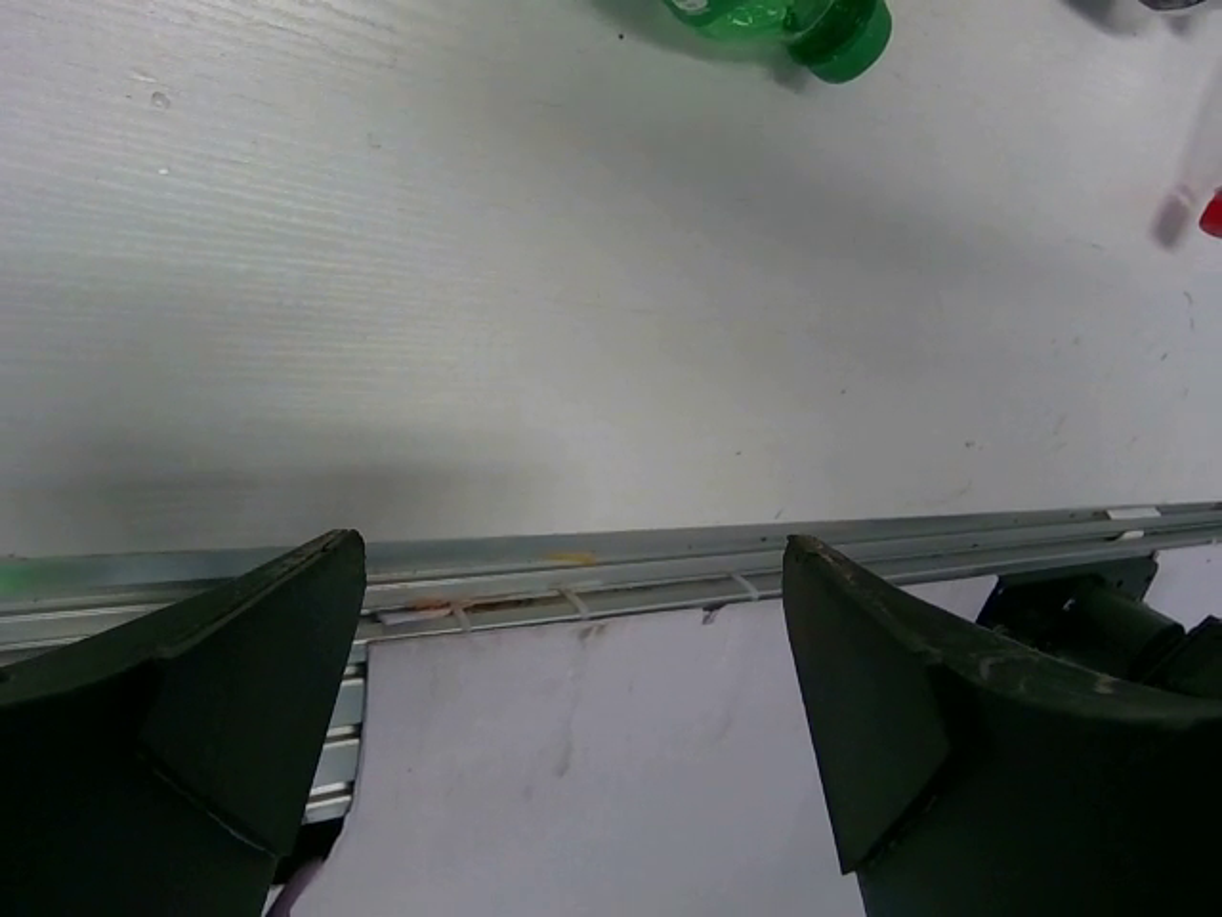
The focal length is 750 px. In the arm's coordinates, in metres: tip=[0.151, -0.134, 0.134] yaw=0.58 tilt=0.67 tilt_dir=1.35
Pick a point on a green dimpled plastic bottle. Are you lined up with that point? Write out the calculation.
Green dimpled plastic bottle: at (833, 37)
Going straight down, the gripper lands at: (399, 379)
Gap right in the picture ~ 0.148 m
Gap up in the picture ~ 0.102 m
Picture right, in the arm's axes = (cos(yaw), sin(yaw)) = (cos(0.58), sin(0.58)) = (0.836, 0.548)
Picture up, in the arm's axes = (-sin(yaw), cos(yaw)) = (-0.548, 0.836)
Move = gap right * picture right + gap up * picture up = 0.148 * (0.836, 0.548) + 0.102 * (-0.548, 0.836) = (0.068, 0.166) m
Goal = tip + move = (0.151, -0.134) + (0.068, 0.166) = (0.219, 0.032) m
Length of the move = sqrt(0.068**2 + 0.166**2) = 0.179 m
Lined up (within 0.02 m)? 0.179 >= 0.02, so no
